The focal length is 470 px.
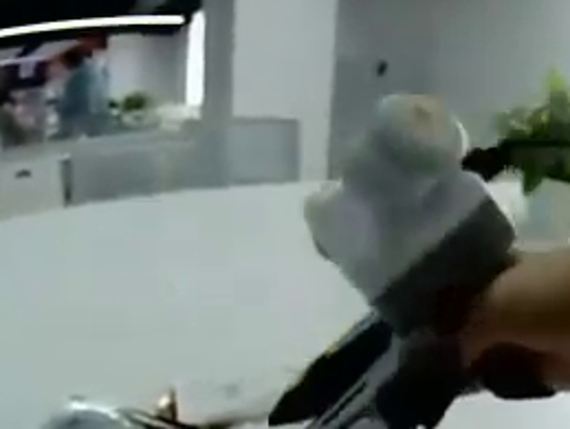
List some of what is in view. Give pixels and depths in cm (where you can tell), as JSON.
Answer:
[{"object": "table", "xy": [102, 295], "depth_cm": 56.6}, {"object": "potted plant", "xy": [564, 152]}]

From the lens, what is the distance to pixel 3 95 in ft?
13.82

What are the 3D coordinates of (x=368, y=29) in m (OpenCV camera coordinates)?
(0.629, -1.450, 3.372)

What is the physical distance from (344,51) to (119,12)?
3411 millimetres

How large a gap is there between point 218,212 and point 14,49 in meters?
5.69

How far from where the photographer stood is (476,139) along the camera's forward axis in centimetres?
269.8

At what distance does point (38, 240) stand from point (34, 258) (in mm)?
109

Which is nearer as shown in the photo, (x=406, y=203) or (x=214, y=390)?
(x=406, y=203)

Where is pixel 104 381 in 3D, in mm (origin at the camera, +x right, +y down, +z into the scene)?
(-167, 147, 384)

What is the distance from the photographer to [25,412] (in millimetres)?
330

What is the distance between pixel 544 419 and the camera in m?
0.34

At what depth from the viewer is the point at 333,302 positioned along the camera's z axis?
22.14 inches

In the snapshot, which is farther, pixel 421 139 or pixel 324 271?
pixel 324 271

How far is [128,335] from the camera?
46.9 centimetres

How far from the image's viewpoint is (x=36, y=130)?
13.458 ft

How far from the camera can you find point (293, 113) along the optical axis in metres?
2.96

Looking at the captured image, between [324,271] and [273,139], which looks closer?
[324,271]

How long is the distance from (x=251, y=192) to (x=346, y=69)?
2.76 meters
